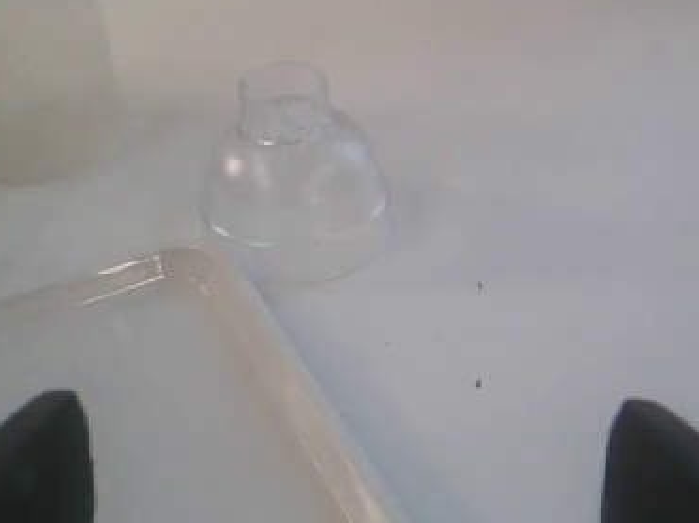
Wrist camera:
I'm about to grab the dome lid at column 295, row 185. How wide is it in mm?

approximately 81 millimeters

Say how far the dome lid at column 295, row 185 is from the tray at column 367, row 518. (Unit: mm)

approximately 149 millimeters

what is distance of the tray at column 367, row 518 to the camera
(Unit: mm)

approximately 296 millimeters

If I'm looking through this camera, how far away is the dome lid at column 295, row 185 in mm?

approximately 392 millimeters

